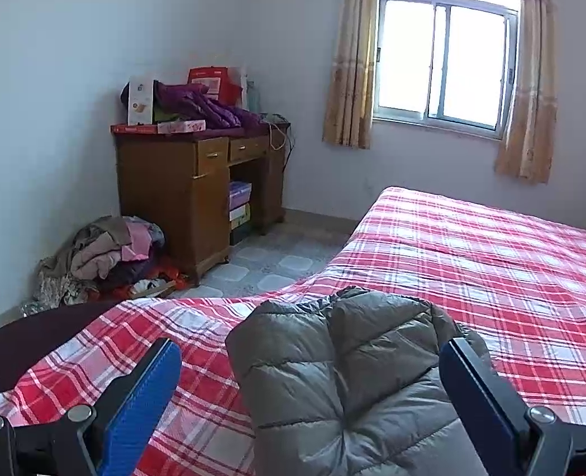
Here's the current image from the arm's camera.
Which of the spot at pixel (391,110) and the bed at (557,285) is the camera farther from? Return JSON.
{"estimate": "spot at pixel (391,110)"}
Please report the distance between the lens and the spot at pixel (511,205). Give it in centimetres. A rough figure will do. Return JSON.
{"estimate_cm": 204}
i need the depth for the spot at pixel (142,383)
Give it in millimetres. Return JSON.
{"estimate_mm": 89}
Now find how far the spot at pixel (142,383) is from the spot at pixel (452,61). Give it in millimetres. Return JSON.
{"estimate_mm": 2583}
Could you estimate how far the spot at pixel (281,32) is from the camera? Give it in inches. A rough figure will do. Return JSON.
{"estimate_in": 91}
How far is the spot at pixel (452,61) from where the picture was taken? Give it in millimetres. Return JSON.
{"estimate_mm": 2001}
